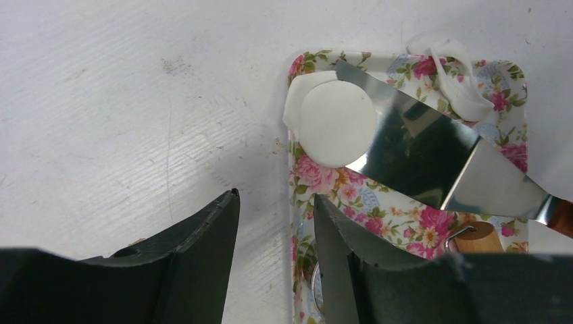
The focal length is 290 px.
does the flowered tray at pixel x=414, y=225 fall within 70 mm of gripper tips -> No.
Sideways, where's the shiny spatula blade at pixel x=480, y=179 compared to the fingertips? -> With respect to the gripper tips, the lateral displacement of the shiny spatula blade at pixel x=480, y=179 is 15.7 cm to the right.
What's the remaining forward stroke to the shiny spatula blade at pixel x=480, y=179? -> Ignoring sideways offset, the shiny spatula blade at pixel x=480, y=179 is ahead of the fingertips along the gripper's axis by 5.5 cm.
